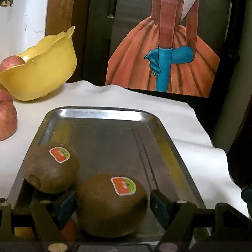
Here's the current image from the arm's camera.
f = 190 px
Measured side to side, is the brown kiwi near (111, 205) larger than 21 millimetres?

Yes.

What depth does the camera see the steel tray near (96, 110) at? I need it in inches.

Approximately 13.9 inches.

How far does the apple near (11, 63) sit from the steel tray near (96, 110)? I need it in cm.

Approximately 22.6 centimetres.

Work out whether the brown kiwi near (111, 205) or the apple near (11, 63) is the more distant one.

The apple.

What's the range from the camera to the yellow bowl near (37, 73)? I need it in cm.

Approximately 31.7 centimetres.

